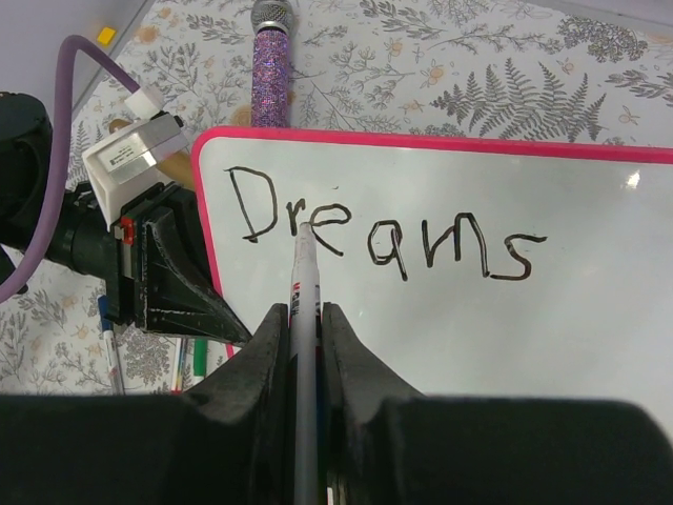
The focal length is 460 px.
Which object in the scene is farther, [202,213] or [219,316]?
[219,316]

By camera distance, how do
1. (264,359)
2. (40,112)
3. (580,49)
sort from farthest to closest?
(580,49) > (40,112) > (264,359)

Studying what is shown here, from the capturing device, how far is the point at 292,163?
262mm

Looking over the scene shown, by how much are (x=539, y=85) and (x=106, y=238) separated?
41.4cm

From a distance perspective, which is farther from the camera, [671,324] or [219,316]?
[219,316]

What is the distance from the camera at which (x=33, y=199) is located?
290mm

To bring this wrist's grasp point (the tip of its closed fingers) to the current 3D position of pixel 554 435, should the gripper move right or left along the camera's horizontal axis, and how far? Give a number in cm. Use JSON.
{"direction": "right", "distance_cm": 2.6}

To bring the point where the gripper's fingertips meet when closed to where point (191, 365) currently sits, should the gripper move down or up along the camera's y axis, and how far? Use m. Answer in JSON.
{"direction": "down", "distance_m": 0.097}

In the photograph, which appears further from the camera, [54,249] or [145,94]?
[54,249]

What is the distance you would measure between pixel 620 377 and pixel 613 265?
0.070 metres

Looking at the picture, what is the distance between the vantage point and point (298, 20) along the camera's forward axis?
21.72 inches

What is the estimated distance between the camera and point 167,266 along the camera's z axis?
0.307m

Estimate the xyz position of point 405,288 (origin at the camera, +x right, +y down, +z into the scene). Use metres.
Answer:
(0.041, 0.022, 0.276)

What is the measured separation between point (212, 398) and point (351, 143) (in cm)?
19.2

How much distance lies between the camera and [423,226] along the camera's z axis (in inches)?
9.97

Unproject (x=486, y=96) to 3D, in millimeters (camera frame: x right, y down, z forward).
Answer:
(149, -156, 465)

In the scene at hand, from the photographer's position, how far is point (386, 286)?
0.279m

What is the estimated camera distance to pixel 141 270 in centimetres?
30.4

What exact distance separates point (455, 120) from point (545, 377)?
0.282 meters

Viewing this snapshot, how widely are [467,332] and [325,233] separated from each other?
4.07 inches

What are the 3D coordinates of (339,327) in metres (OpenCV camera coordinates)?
(0.000, 0.020, 0.120)

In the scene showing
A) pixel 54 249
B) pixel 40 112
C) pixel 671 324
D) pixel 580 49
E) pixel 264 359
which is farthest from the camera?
pixel 580 49

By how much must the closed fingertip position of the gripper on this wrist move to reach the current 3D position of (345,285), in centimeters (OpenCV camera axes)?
(1.5, 0.1, 14.1)

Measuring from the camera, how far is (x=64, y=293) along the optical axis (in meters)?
0.527

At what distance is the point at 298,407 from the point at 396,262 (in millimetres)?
180

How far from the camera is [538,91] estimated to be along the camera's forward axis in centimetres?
45.3

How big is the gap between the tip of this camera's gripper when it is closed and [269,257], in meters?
0.156
